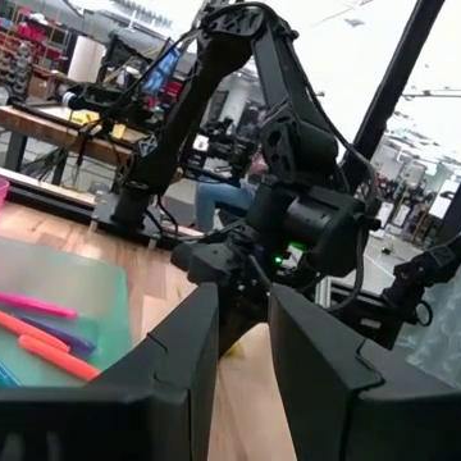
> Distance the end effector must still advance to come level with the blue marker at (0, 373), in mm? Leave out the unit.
162
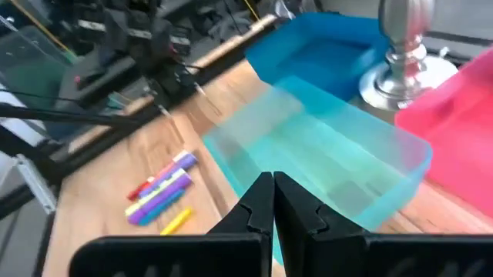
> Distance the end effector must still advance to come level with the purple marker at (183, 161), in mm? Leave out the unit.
320
